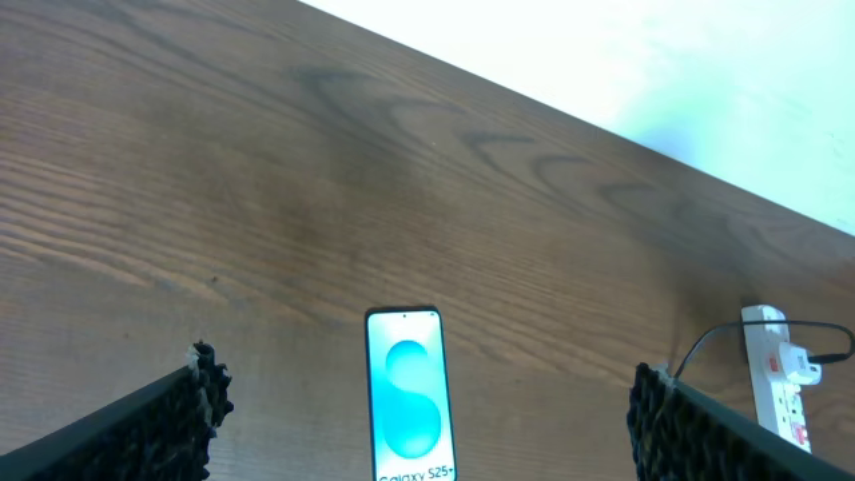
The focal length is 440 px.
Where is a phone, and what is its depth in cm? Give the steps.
Pixel: (405, 346)
Opposite edges: (368, 396), (447, 392)
Size in pixels = √((447 − 368)² + (396 − 392)²) = 79 px
Physical size ≈ 7.4 cm
Distance = focal length × physical size ÷ size in pixels = 440 × 7.4 ÷ 79 = 41.2 cm
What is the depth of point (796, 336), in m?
0.64
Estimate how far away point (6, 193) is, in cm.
33.6
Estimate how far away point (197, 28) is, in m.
0.44
